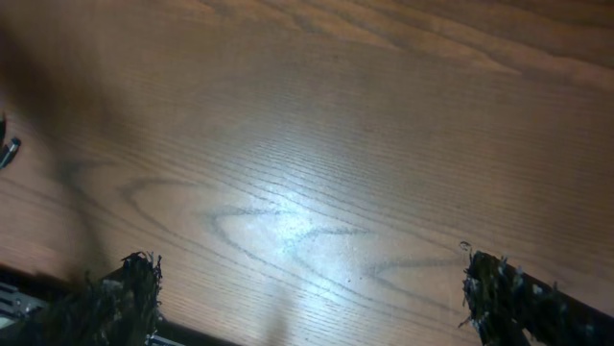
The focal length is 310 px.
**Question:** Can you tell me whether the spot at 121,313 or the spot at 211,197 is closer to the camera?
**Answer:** the spot at 121,313

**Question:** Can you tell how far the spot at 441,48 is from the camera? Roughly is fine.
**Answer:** 28cm

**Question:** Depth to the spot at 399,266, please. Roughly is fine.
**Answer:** 33cm

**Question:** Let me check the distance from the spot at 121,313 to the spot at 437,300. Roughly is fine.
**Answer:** 33cm

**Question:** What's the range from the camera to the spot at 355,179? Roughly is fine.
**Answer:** 32cm

